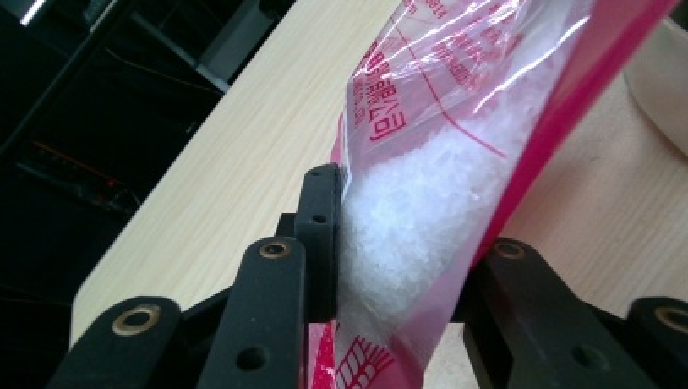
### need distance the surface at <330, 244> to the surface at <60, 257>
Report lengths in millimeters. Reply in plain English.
Looks like 1527 mm.

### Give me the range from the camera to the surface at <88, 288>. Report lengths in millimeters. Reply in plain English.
About 456 mm.

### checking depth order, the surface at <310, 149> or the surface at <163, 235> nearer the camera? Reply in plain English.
The surface at <310, 149> is nearer the lens.

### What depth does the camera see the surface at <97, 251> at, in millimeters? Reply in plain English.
Maybe 1314 mm.

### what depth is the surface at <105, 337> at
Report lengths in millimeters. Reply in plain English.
I'd estimate 56 mm.

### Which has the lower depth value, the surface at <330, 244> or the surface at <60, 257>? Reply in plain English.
That would be the surface at <330, 244>.

